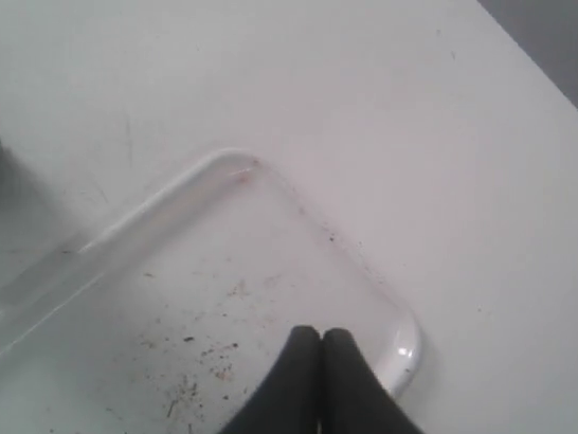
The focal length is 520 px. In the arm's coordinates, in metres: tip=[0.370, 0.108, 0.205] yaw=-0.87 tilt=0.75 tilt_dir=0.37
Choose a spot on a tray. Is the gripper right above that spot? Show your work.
Tray: pixel (130, 343)
Where the gripper would land: (209, 396)
Error right in the image ≈ -0.046 m
Error up in the image ≈ 0.027 m
Image right, in the arm's axes = (cos(yaw), sin(yaw)) = (cos(-0.87), sin(-0.87)) = (0.645, -0.764)
Image up, in the arm's axes = (-sin(yaw), cos(yaw)) = (0.764, 0.645)
Move = error right · image right + error up · image up = -0.046 · (0.645, -0.764) + 0.027 · (0.764, 0.645) = (-0.009, 0.053) m
Goal = tip + move = (0.370, 0.108) + (-0.009, 0.053) = (0.361, 0.161) m
Distance to move = √((-0.009)² + 0.053²) = 0.054 m
Lined up (within 0.02 m)? 0.054 ≥ 0.02, so no
